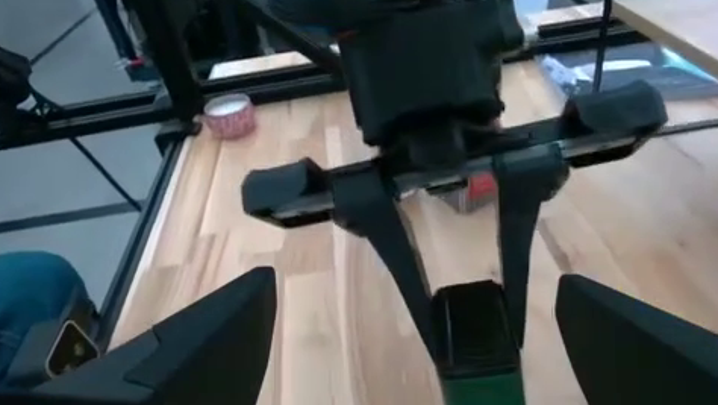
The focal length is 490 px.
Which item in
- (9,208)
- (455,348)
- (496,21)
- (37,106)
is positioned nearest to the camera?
(496,21)

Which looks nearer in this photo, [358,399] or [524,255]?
[524,255]

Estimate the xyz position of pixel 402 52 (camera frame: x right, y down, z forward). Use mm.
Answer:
(15, -51, 166)

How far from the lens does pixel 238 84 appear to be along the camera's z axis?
724 mm

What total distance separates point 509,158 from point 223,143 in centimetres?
48.4

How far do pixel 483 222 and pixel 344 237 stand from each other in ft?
0.417

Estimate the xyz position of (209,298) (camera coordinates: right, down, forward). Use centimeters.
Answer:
(-2.7, 1.7, 8.8)

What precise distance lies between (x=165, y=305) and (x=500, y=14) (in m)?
0.362

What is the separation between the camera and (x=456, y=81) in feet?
0.541

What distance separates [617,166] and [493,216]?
144mm

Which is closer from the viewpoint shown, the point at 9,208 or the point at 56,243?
the point at 56,243

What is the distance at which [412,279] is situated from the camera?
8.47 inches

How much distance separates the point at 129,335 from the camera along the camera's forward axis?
39.5cm

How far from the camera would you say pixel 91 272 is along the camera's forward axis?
5.204 feet

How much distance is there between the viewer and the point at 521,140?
0.212 metres

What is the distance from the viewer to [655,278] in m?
0.362

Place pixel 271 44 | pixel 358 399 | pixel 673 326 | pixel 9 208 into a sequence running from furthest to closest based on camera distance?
pixel 271 44 > pixel 9 208 > pixel 358 399 > pixel 673 326

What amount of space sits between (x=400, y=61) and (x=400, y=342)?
0.238 meters

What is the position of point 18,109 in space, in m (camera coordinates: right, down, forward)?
(-0.468, -0.127, 0.688)

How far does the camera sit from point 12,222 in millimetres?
1884

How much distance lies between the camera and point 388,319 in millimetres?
370

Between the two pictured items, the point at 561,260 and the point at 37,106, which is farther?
the point at 37,106
